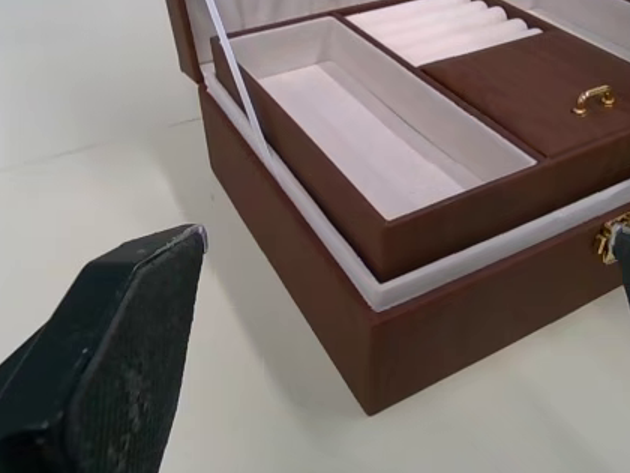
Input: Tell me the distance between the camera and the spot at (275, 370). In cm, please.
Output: 22.8
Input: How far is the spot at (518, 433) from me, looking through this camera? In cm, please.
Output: 20.3
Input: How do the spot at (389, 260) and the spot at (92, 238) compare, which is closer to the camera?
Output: spot at (389, 260)
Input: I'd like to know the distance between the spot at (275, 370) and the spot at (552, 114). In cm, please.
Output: 14.7
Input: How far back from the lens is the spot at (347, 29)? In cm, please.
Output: 29.1
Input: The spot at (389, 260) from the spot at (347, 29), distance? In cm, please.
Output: 15.8
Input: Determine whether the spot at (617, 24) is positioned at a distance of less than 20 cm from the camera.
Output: No
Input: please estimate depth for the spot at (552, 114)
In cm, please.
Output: 22.5
